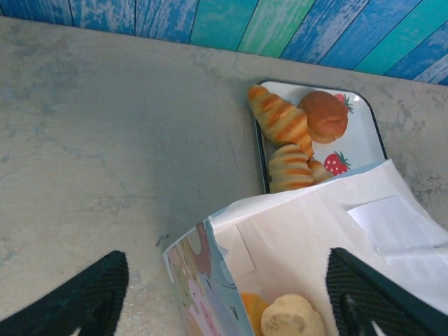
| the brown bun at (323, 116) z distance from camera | 45.7 cm. |
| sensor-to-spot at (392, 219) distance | 16.8 cm. |
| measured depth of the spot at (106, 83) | 40.8 cm. |
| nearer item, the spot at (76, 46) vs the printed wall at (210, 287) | The printed wall at (210, 287). |
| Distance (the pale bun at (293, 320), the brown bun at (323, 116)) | 31.8 cm. |
